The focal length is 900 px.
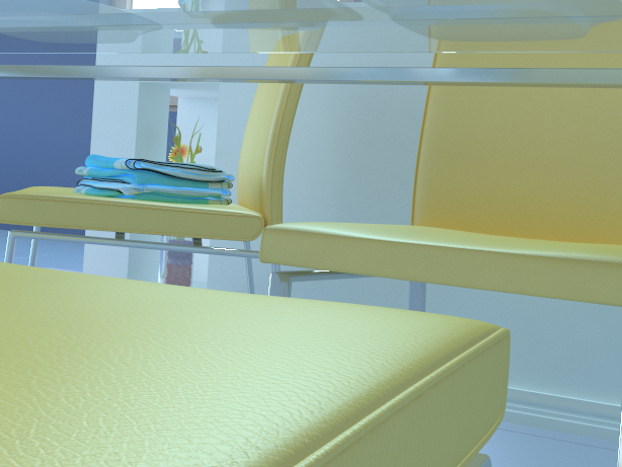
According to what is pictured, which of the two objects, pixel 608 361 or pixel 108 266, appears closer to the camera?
pixel 608 361

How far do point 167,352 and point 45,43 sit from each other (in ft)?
3.09

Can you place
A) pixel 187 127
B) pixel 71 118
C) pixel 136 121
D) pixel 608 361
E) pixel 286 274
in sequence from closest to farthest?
pixel 286 274
pixel 608 361
pixel 136 121
pixel 187 127
pixel 71 118

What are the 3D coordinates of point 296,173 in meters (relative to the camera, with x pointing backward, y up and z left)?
(-1.88, 0.13, 0.03)

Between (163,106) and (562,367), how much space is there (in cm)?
109

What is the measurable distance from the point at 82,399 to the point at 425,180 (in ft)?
3.50

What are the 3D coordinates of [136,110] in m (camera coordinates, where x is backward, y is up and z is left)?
(-2.05, 0.28, 0.40)

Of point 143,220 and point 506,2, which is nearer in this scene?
point 506,2

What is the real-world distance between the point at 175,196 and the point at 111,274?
2.53 ft

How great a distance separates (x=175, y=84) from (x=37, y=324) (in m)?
1.80

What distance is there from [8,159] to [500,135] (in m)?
4.37

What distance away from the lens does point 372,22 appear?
2.70 feet

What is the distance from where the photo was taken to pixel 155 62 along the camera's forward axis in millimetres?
2020

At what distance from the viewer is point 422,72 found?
932mm

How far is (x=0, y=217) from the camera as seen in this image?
124cm

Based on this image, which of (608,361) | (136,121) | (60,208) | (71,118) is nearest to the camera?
(60,208)

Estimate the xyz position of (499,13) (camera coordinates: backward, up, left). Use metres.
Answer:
(-0.74, 0.18, -0.16)

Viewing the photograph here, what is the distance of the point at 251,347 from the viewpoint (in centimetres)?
27

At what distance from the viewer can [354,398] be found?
0.76 ft

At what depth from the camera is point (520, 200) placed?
3.95 feet

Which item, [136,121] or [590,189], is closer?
[590,189]

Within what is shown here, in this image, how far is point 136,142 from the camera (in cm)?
205

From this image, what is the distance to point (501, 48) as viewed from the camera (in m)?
0.93
